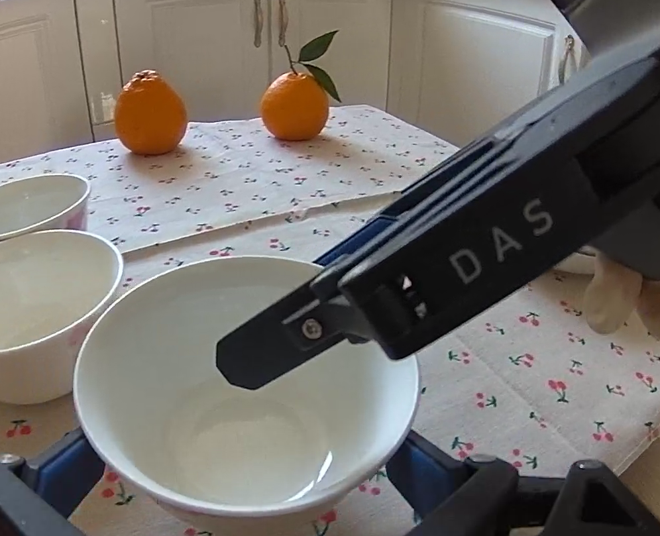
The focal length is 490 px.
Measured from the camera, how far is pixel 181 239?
35.2 centimetres

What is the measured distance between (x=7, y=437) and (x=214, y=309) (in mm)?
130

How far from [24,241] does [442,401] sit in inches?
9.82

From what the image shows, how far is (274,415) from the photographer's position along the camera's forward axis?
0.529 ft

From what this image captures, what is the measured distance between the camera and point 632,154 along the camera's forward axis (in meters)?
0.075

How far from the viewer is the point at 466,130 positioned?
119.6 centimetres

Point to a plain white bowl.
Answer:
[246,399]

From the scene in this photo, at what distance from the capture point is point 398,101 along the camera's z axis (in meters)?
1.404

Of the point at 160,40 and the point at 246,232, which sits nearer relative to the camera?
the point at 246,232

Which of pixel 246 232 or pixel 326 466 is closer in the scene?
pixel 326 466

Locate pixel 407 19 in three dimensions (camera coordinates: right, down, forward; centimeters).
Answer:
(23.7, -69.1, 124.6)

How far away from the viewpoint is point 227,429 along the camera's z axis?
15.5cm

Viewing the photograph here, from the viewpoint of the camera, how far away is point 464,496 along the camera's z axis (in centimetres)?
8.1

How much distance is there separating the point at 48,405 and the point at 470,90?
1.169 meters

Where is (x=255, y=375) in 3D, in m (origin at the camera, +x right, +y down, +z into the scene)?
(-0.018, 0.026, 0.117)

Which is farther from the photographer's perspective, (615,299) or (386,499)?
(386,499)

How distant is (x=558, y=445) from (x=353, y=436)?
134mm

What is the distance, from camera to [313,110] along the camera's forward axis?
1.800 ft
